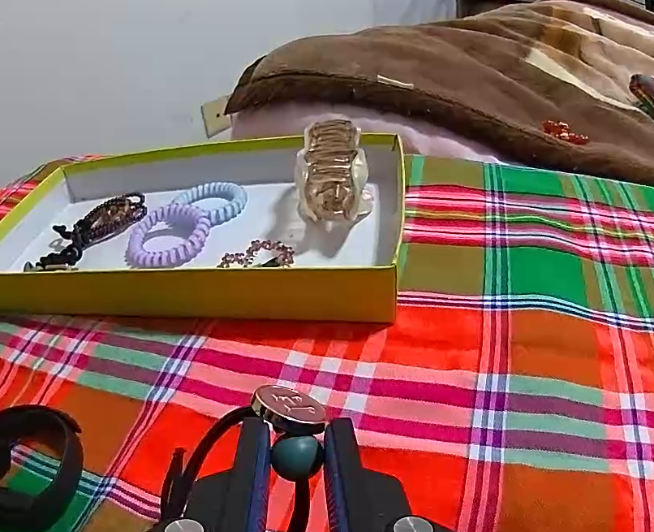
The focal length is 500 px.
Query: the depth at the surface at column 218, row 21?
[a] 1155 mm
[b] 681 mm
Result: a
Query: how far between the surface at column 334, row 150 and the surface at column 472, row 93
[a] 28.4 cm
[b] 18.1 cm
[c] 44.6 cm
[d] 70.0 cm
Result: a
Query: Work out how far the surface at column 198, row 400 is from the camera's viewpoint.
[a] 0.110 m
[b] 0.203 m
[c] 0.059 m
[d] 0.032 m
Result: b
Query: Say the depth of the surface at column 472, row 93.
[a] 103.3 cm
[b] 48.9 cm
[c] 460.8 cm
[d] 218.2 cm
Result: b
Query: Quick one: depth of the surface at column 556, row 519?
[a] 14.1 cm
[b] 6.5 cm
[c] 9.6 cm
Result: a
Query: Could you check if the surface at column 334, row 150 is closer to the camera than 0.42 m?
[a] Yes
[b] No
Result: a
